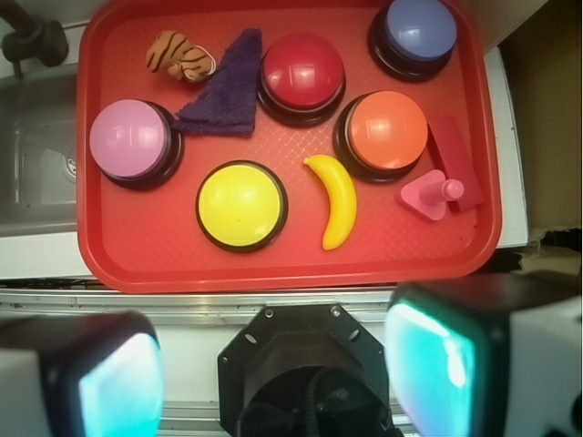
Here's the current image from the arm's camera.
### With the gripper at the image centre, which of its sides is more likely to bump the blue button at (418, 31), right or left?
right

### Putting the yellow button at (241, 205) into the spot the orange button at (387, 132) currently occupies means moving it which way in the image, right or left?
right

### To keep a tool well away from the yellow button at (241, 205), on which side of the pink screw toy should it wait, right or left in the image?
right

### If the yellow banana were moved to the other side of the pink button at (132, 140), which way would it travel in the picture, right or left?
left

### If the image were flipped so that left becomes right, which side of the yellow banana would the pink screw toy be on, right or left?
left

